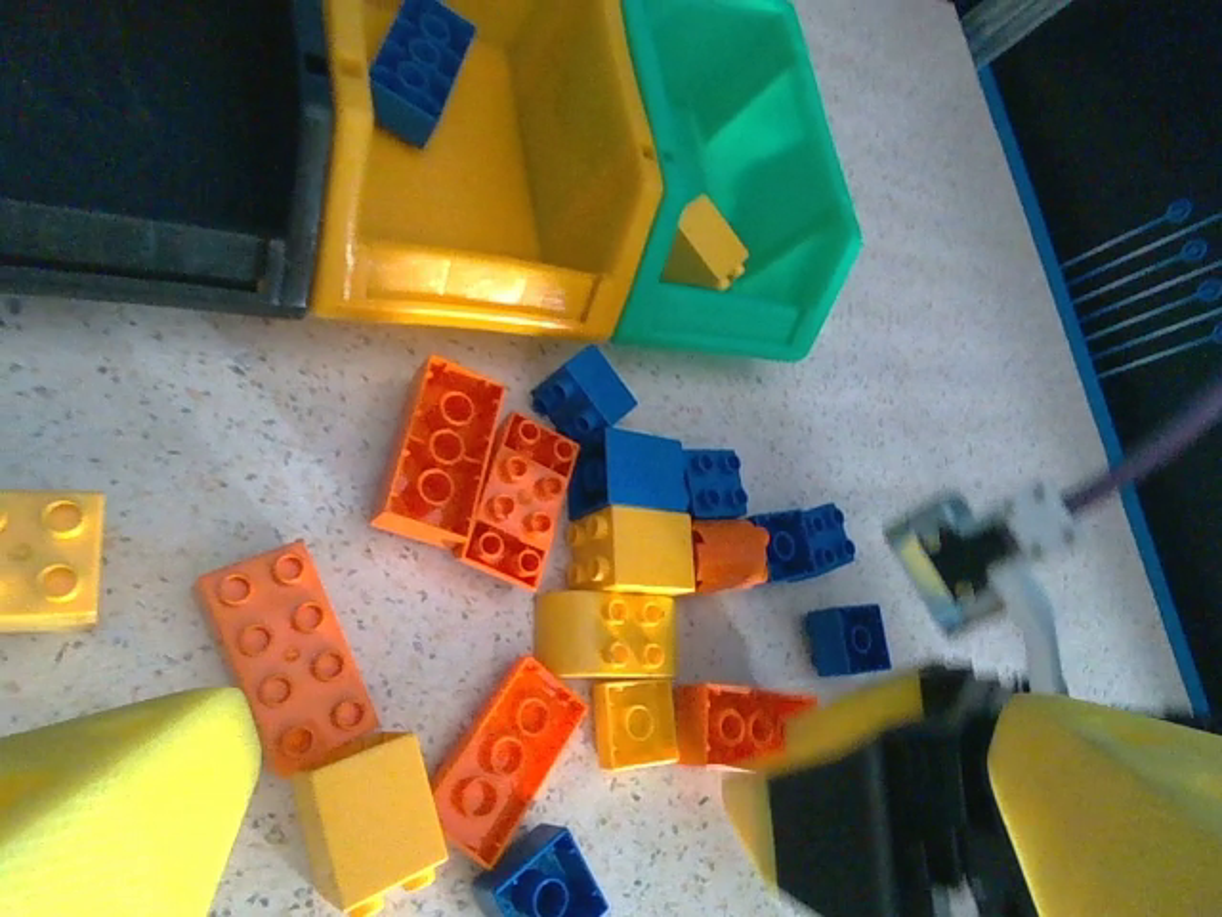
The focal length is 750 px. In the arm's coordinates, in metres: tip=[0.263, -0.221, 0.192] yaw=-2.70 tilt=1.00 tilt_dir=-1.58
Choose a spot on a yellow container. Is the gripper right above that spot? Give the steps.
Yellow container: pixel (510, 224)
Spot straight below the gripper: (313, 743)
Offset right in the image ≈ 0.055 m
Offset up in the image ≈ 0.221 m
Image right, in the arm's axes = (cos(yaw), sin(yaw)) = (cos(-2.70), sin(-2.70)) = (-0.904, -0.427)
Image up, in the arm's axes = (-sin(yaw), cos(yaw)) = (0.427, -0.904)
Move = offset right * image right + offset up * image up = 0.055 * (-0.904, -0.427) + 0.221 * (0.427, -0.904) = (0.045, -0.223) m
Target = tip + move = (0.263, -0.221) + (0.045, -0.223) = (0.308, -0.444) m
Distance to move = sqrt(0.045^2 + (-0.223)^2) = 0.227 m
Lined up (within 0.02 m)? 0.227 >= 0.02, so no
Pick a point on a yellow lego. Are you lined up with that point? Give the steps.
Yellow lego: pixel (48, 526)
Spot straight below the gripper: (313, 743)
Offset right in the image ≈ -0.076 m
Offset up in the image ≈ 0.047 m
Image right, in the arm's axes = (cos(yaw), sin(yaw)) = (cos(-2.70), sin(-2.70)) = (-0.904, -0.427)
Image up, in the arm's axes = (-sin(yaw), cos(yaw)) = (0.427, -0.904)
Move = offset right * image right + offset up * image up = -0.076 * (-0.904, -0.427) + 0.047 * (0.427, -0.904) = (0.089, -0.010) m
Target = tip + move = (0.263, -0.221) + (0.089, -0.010) = (0.352, -0.231) m
Distance to move = sqrt(0.089^2 + (-0.010)^2) = 0.090 m
Lined up (within 0.02 m)? 0.090 >= 0.02, so no
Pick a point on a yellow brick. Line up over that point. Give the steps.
Yellow brick: pixel (592, 635)
Spot straight below the gripper: (313, 743)
Offset right in the image ≈ 0.095 m
Offset up in the image ≈ 0.040 m
Image right, in the arm's axes = (cos(yaw), sin(yaw)) = (cos(-2.70), sin(-2.70)) = (-0.904, -0.427)
Image up, in the arm's axes = (-sin(yaw), cos(yaw)) = (0.427, -0.904)
Move = offset right * image right + offset up * image up = 0.095 * (-0.904, -0.427) + 0.040 * (0.427, -0.904) = (-0.069, -0.077) m
Target = tip + move = (0.263, -0.221) + (-0.069, -0.077) = (0.194, -0.298) m
Distance to move = sqrt((-0.069)^2 + (-0.077)^2) = 0.103 m
Already lined up (within 0.02 m)? 0.103 >= 0.02, so no
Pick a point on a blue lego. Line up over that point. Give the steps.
Blue lego: pixel (413, 71)
Spot straight below the gripper: (313, 743)
Offset right in the image ≈ -0.004 m
Offset up in the image ≈ 0.255 m
Image right, in the arm's axes = (cos(yaw), sin(yaw)) = (cos(-2.70), sin(-2.70)) = (-0.904, -0.427)
Image up, in the arm's axes = (-sin(yaw), cos(yaw)) = (0.427, -0.904)
Move = offset right * image right + offset up * image up = -0.004 * (-0.904, -0.427) + 0.255 * (0.427, -0.904) = (0.113, -0.229) m
Target = tip + move = (0.263, -0.221) + (0.113, -0.229) = (0.376, -0.450) m
Distance to move = sqrt(0.113^2 + (-0.229)^2) = 0.255 m
Already lined up (within 0.02 m)? 0.255 >= 0.02, so no
